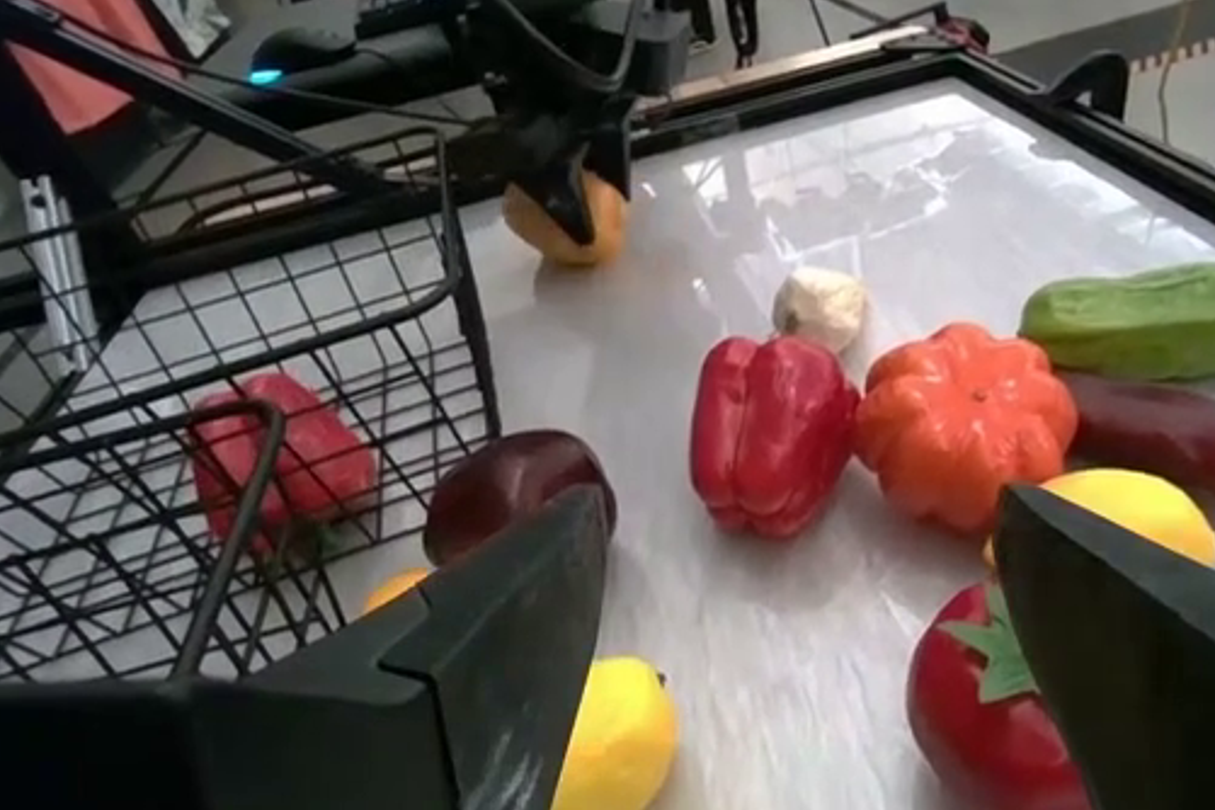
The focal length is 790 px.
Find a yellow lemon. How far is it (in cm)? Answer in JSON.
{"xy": [1131, 495], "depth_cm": 26.1}
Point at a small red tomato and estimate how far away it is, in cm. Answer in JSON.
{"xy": [990, 743], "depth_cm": 19.8}
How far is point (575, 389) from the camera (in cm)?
45.0
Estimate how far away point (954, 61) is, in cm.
73.9
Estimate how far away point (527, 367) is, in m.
0.477
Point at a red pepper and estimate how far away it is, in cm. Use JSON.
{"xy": [774, 386], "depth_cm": 31.5}
